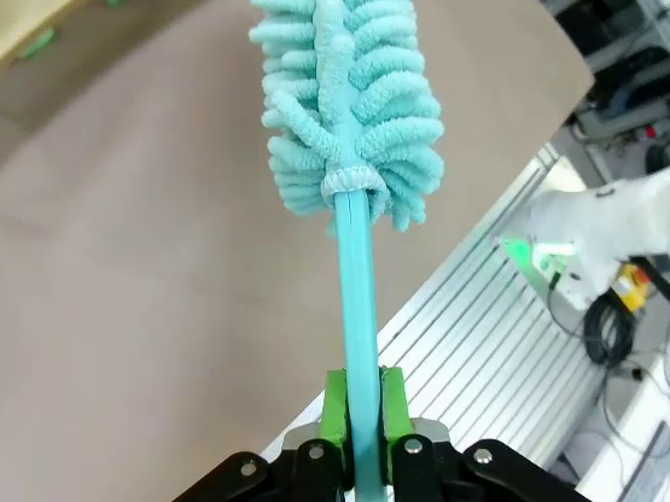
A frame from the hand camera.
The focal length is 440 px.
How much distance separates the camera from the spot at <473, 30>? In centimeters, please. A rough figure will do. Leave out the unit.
54
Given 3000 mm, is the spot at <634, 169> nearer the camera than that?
Yes.
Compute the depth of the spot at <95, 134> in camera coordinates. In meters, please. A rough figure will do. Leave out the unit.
0.39
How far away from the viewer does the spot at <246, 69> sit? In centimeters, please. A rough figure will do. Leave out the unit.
45
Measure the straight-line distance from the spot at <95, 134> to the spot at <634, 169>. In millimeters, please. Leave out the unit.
2382
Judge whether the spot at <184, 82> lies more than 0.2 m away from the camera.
Yes.
